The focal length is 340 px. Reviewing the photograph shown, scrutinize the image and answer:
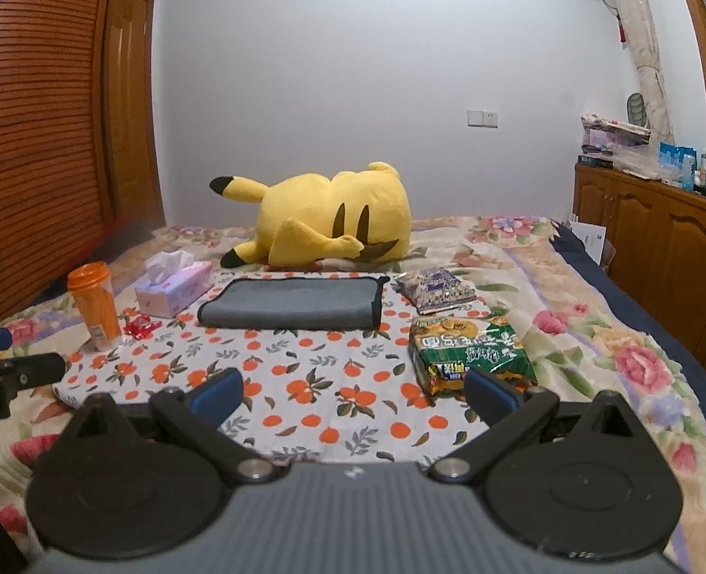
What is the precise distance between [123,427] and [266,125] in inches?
77.16

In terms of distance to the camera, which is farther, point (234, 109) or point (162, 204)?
point (162, 204)

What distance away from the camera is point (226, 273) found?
0.76m

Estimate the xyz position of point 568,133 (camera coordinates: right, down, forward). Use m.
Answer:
(1.239, -0.890, 1.500)

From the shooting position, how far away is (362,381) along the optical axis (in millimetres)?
398

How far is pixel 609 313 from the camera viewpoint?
0.53m

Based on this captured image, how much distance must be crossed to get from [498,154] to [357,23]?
107.7 cm

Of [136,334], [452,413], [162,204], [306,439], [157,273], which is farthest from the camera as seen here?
[162,204]

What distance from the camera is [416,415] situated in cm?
33.6

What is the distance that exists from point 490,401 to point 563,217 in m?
2.07

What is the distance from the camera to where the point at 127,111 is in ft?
4.80

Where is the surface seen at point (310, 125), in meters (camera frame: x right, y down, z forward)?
(-0.235, -0.894, 1.699)

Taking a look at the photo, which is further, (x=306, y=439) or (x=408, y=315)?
(x=408, y=315)

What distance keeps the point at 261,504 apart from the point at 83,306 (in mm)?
549

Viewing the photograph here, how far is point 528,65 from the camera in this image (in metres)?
1.38

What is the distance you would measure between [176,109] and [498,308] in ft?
7.02

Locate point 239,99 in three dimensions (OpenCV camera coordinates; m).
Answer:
(-0.663, -1.097, 1.659)

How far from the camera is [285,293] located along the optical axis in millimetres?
621

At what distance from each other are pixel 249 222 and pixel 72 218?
1242 mm

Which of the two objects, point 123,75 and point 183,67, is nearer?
point 123,75

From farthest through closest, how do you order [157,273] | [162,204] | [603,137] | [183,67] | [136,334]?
1. [162,204]
2. [183,67]
3. [603,137]
4. [157,273]
5. [136,334]

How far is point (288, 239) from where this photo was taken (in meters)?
0.73

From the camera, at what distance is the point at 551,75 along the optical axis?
54.17 inches
